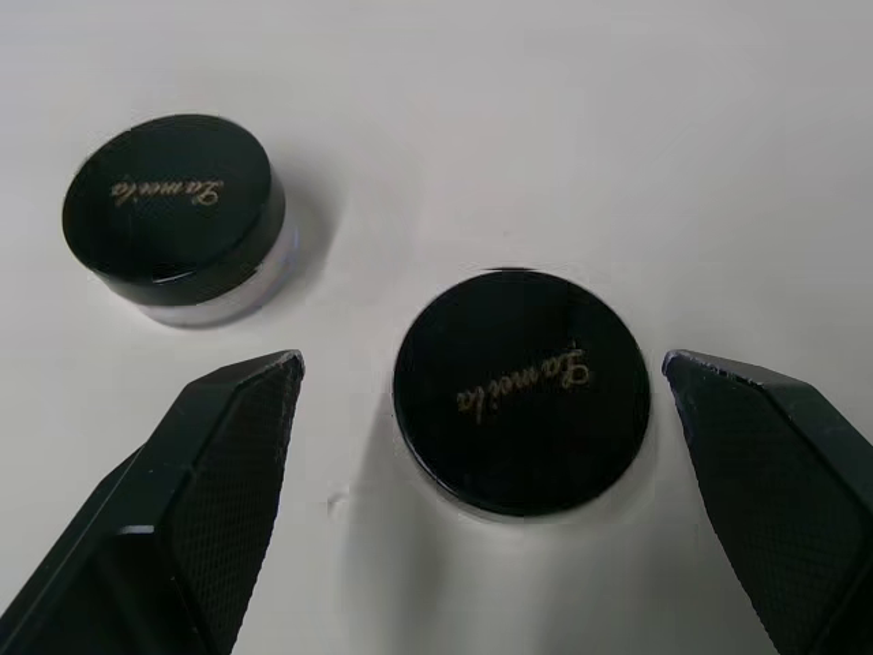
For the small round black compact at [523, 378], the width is 50 millimeters.
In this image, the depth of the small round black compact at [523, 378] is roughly 105 millimeters.
